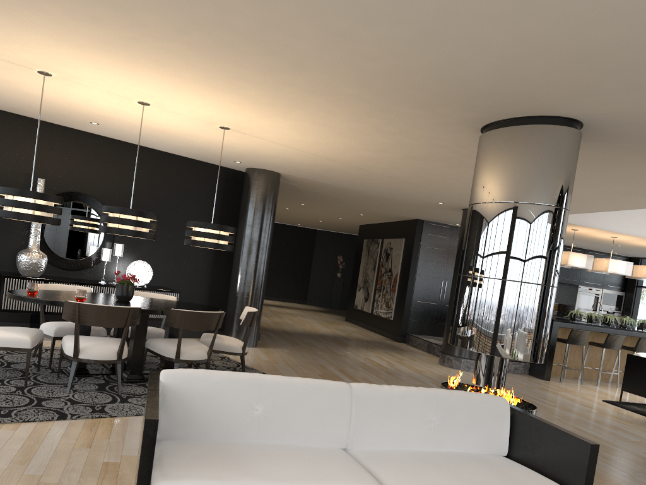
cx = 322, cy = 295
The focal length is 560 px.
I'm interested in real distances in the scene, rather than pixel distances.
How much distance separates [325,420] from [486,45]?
224cm

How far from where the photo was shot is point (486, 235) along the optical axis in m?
4.42

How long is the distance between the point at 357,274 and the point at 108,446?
1200cm

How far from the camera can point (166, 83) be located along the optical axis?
4.73m

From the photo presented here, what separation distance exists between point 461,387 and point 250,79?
10.2 ft

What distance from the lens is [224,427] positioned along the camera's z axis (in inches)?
105

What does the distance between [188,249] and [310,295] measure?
1169cm

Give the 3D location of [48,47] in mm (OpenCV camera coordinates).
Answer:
(-2081, -1883, 4228)

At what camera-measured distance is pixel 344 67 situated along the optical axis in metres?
3.76

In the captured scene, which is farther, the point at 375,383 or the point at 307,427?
the point at 375,383

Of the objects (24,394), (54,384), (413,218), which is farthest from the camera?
(413,218)

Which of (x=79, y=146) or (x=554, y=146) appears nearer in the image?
(x=554, y=146)

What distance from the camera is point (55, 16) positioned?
11.8ft

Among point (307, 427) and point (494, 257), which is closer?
point (307, 427)

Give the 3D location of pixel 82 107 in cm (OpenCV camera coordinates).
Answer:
(-261, -205, 605)

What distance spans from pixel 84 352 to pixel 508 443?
11.6ft

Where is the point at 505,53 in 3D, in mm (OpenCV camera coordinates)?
(1040, -1385, 3182)

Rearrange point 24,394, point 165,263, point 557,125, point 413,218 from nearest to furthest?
1. point 557,125
2. point 24,394
3. point 165,263
4. point 413,218

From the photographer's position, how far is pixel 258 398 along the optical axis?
8.97 ft

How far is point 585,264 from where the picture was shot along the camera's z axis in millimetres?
10039

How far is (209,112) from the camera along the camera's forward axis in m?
5.50

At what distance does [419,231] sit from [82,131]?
716cm

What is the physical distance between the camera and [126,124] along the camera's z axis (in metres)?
6.60
